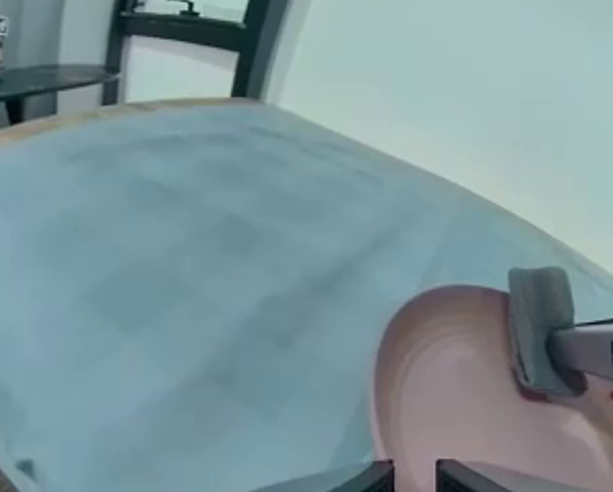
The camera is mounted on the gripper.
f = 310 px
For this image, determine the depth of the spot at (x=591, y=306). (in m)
0.307 m.

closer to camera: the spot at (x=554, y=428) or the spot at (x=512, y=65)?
The spot at (x=554, y=428).

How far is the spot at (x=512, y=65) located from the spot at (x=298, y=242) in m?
0.875 m.

